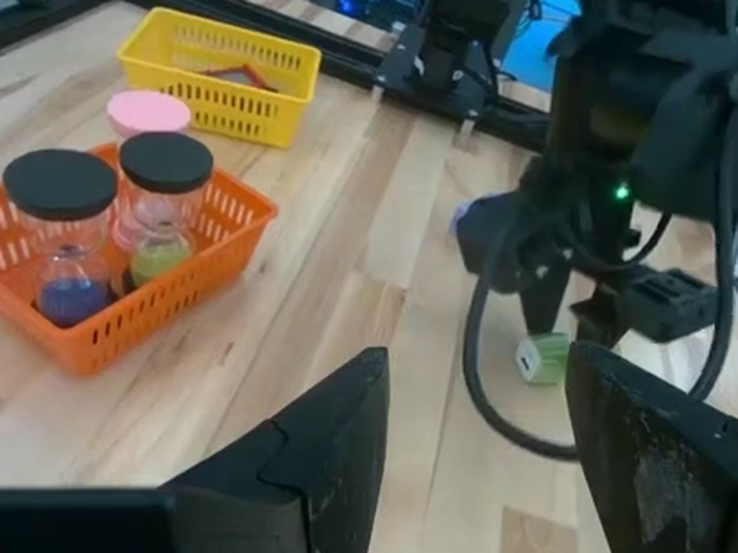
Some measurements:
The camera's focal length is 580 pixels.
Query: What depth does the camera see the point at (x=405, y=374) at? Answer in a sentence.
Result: The camera sees the point at (x=405, y=374) at a depth of 378 millimetres.
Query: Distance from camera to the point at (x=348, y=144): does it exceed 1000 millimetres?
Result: no
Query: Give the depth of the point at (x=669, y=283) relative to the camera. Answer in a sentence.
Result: The point at (x=669, y=283) has a depth from the camera of 295 millimetres.
